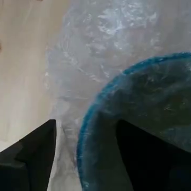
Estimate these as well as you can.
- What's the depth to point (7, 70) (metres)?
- I'd estimate 0.174 metres.
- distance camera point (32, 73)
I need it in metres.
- 0.175 metres or so.
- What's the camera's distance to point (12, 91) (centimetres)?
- 17.4 centimetres or so.
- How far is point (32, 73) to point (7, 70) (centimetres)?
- Just about 2.7 centimetres.
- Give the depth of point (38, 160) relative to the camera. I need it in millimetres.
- Estimated at 65 millimetres.
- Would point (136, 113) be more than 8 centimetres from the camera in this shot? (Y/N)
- Y
